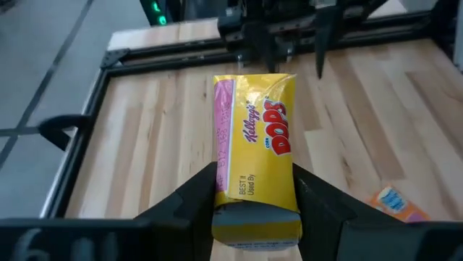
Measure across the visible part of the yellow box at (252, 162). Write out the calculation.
Physical span ~ 2.8 cm
Edge pixels: (218, 162), (291, 162)
Span in pixels = 291 - 218 = 73 px
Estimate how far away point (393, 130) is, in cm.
39.6
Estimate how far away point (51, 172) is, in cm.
146.6
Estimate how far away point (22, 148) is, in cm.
161.1
